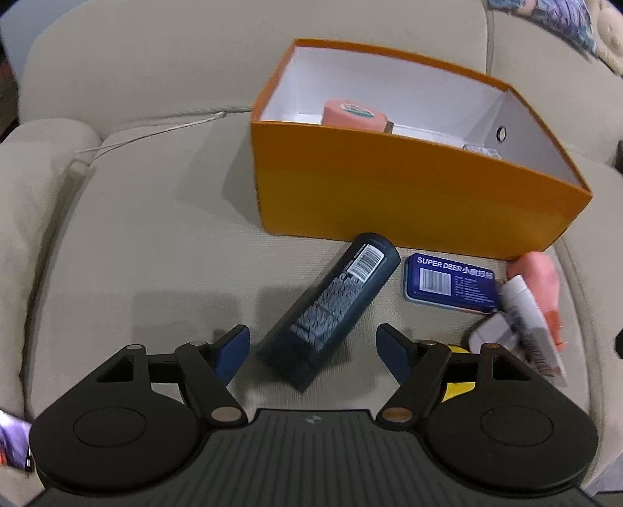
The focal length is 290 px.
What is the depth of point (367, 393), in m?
0.196
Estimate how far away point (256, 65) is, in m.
0.366
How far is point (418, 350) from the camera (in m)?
0.101
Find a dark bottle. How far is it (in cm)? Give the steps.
Pixel: (331, 308)
Edges: (313, 292), (354, 326)
Apparent size = √((354 - 313)² + (326 - 292)²) = 53 px
Actual size ≈ 3.8 cm
Depth = focal length · actual size / apparent size = 290 · 3.8 / 53 = 20.8 cm
